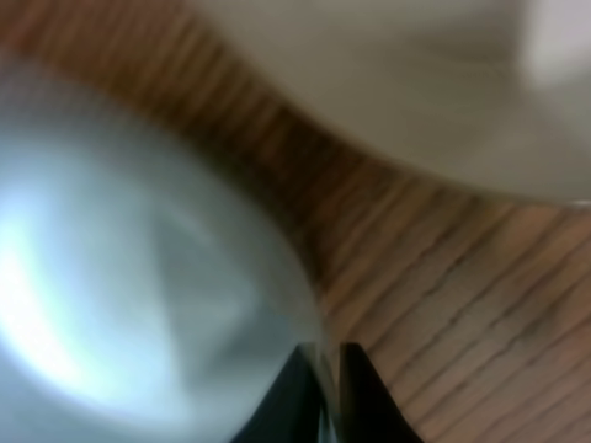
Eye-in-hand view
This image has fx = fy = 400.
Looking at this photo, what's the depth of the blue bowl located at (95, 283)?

Estimated at 0.122 m.

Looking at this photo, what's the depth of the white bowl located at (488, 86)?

Estimated at 0.092 m.

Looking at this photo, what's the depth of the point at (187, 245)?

Estimated at 0.115 m.

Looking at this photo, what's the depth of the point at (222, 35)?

Estimated at 0.095 m.

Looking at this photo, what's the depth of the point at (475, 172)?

Estimated at 0.099 m.

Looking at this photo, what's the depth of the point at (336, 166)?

Estimated at 0.103 m.

